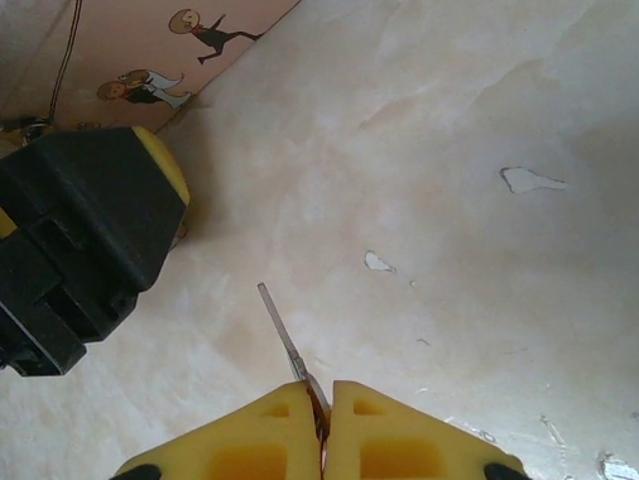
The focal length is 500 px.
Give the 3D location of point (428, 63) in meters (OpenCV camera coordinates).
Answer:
(0.032, -0.052, 0.145)

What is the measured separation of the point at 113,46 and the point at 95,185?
0.052 m

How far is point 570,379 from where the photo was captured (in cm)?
12.3

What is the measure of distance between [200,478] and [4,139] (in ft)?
0.623

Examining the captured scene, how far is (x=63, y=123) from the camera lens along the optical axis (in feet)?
0.664

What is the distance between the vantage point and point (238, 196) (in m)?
0.203

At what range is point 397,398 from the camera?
0.156 meters

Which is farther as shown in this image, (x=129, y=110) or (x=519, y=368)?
(x=129, y=110)

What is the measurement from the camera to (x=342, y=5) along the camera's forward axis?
6.49 inches

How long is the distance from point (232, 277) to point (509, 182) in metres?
0.119

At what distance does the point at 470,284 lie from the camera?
140mm

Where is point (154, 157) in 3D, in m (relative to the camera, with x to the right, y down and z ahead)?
(-0.060, -0.030, 0.179)

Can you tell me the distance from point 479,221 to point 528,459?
6.3 centimetres

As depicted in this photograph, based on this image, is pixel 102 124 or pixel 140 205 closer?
pixel 140 205

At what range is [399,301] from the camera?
6.09 inches

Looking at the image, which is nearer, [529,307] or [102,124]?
[529,307]

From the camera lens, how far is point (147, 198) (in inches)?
6.74

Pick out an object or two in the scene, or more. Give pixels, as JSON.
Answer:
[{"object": "thin silver key", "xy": [283, 331]}]
